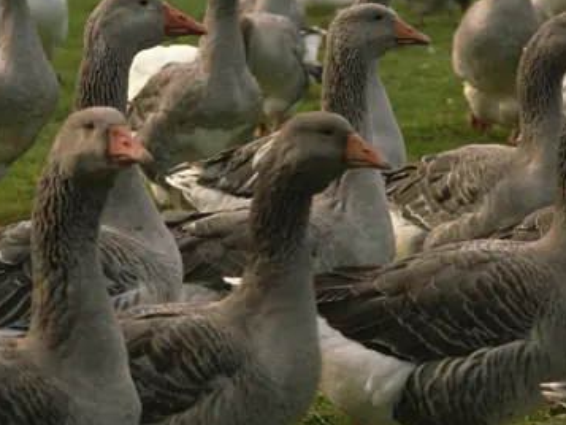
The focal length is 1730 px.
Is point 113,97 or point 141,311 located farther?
point 113,97

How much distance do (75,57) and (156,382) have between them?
37.8ft

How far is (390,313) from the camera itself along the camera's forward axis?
6.80 metres

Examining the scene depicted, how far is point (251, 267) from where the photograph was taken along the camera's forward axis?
634 centimetres

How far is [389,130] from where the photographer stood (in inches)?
390

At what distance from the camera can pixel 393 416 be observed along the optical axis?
22.3 ft

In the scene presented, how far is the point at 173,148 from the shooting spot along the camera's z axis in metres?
11.2

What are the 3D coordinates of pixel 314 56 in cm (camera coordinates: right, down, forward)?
(25, -122, 1357)

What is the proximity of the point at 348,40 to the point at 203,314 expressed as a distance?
2795 mm

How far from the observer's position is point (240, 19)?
12.2m

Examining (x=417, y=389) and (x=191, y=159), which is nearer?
(x=417, y=389)

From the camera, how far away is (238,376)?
612cm

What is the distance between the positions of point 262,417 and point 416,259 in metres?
1.23

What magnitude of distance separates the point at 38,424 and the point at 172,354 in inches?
30.3

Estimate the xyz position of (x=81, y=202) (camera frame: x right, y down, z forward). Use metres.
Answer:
(-0.66, -0.03, 5.74)

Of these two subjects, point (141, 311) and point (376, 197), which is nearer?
point (141, 311)

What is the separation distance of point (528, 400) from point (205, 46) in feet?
16.3

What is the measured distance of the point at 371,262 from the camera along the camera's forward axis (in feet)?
26.7

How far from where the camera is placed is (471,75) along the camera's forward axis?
13550 mm

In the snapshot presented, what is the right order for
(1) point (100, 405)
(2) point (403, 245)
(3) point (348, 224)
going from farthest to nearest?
(2) point (403, 245) → (3) point (348, 224) → (1) point (100, 405)

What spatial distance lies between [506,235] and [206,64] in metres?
3.50

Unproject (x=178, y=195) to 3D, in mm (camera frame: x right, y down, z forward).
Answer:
(-660, -105, 10994)

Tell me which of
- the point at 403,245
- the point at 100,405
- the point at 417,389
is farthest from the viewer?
the point at 403,245
